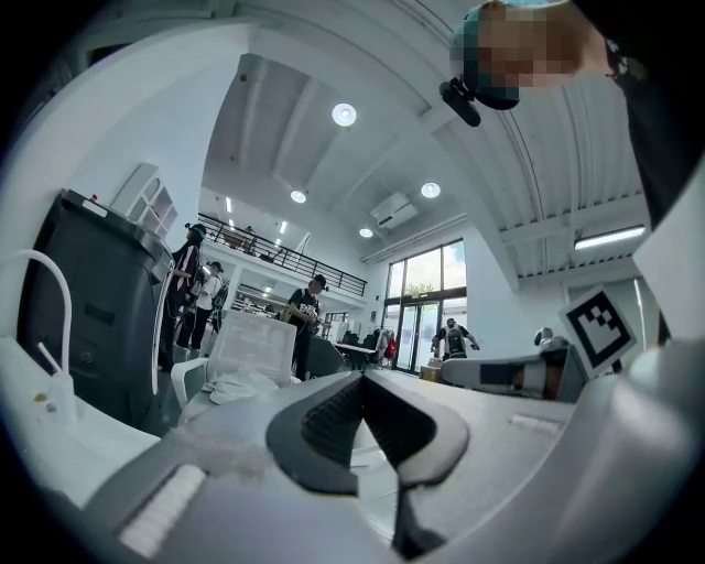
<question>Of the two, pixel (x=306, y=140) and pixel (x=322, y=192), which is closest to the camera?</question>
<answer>Pixel (x=306, y=140)</answer>
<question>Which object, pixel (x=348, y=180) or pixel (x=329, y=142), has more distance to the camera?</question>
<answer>Pixel (x=348, y=180)</answer>
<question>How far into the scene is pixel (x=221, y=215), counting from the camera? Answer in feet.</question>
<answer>15.4 feet</answer>
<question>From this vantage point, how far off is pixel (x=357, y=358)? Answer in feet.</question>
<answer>15.1 feet</answer>
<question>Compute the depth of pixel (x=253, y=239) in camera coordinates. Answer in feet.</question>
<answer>16.1 feet</answer>
